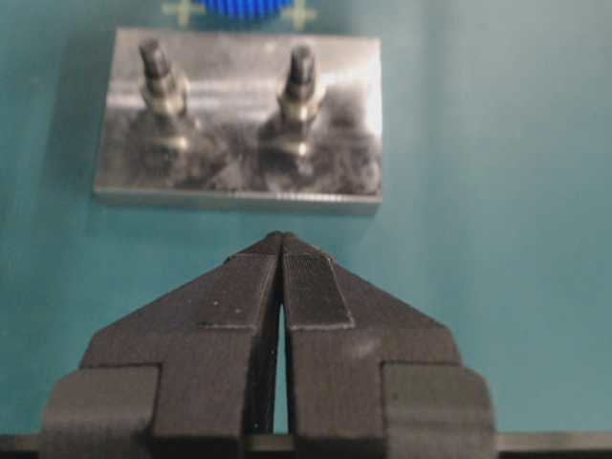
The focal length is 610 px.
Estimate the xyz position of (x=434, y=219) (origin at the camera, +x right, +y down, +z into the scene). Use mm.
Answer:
(75, -3, 329)

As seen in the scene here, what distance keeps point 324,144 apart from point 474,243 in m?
0.096

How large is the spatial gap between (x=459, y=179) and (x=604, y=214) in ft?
0.267

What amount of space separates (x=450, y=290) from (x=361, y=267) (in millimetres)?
47

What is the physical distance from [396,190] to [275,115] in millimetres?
77

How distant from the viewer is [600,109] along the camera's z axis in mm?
355

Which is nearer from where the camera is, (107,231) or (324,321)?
(324,321)

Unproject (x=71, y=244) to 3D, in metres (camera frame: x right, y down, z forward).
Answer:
(-0.117, 0.010, 0.318)

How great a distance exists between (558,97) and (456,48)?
0.218 feet

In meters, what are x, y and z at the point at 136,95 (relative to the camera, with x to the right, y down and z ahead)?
(-0.085, -0.070, 0.326)

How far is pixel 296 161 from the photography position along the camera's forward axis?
0.315 meters

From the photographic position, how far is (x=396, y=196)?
33.3 cm

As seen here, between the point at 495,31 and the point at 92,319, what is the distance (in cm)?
28.8

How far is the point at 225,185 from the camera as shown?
31.0 centimetres

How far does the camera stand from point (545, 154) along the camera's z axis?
0.344 metres

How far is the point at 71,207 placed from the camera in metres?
0.326

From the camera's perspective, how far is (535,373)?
0.992 ft

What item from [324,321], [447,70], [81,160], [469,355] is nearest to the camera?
[324,321]

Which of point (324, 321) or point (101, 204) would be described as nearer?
point (324, 321)

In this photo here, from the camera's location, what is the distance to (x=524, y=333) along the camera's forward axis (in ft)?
1.013

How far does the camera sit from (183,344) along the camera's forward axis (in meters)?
0.082

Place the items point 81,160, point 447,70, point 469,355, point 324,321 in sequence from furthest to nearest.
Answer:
point 447,70
point 81,160
point 469,355
point 324,321

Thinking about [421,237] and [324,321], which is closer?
[324,321]
